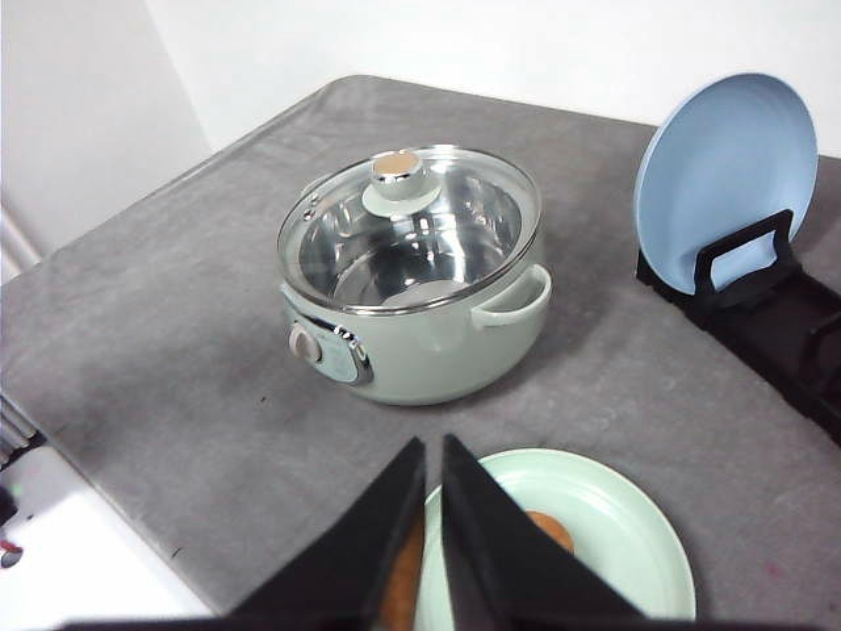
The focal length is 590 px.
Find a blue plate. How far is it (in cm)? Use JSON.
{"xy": [731, 161], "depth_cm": 56.6}
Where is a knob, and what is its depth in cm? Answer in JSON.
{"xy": [305, 347], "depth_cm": 51.0}
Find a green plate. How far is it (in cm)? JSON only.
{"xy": [626, 539], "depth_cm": 43.2}
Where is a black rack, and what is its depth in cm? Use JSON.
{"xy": [775, 316], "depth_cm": 55.8}
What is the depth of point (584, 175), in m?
0.782
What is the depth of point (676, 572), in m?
0.403
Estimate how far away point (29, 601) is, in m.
0.480
